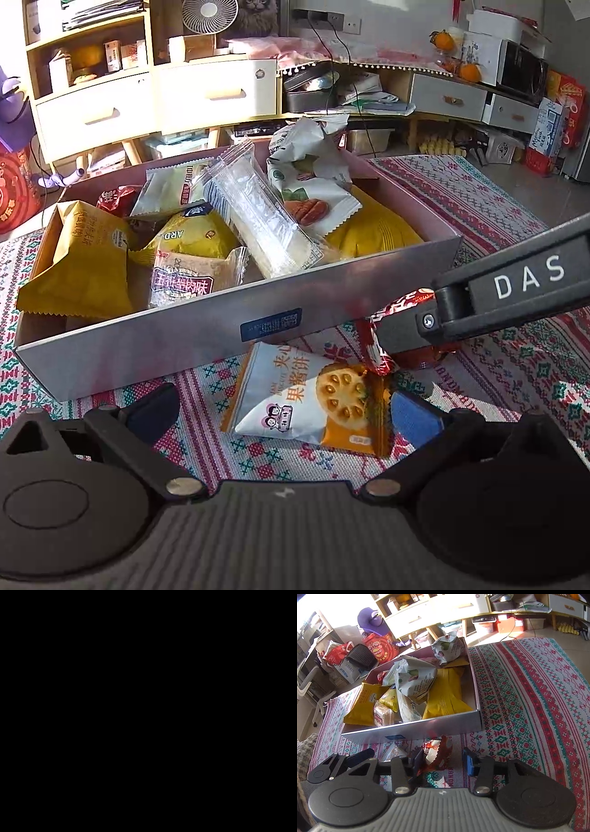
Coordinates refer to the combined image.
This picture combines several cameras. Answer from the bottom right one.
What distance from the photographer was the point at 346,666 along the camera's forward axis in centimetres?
110.1

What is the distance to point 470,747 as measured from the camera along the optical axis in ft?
0.538

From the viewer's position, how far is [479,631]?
0.935m

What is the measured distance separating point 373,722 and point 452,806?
234 millimetres

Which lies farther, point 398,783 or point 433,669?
point 433,669

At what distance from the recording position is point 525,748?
5.43 inches

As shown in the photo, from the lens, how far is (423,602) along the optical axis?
0.712 meters

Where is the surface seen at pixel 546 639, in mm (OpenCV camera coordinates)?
(252, -185, 227)

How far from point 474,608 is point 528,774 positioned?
3.418 ft

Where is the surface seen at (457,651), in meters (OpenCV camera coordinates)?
(0.024, -0.107, 0.222)

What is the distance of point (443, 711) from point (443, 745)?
5.6 centimetres

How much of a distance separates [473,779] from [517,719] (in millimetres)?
95

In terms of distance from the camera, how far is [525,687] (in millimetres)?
187

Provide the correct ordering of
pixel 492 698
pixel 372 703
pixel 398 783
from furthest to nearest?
pixel 372 703
pixel 492 698
pixel 398 783

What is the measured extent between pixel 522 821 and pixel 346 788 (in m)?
0.077

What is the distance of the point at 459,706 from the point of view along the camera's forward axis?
16.2 cm

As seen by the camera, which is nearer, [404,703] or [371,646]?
[404,703]

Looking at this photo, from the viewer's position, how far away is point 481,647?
0.283 metres

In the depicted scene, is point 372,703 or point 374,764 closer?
point 374,764

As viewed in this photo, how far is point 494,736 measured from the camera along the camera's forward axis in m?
0.161

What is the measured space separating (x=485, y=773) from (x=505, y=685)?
169 millimetres

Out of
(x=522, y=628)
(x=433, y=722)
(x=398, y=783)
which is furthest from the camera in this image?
(x=522, y=628)

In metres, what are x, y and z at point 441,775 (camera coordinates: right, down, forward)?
(-0.002, 0.075, 0.154)
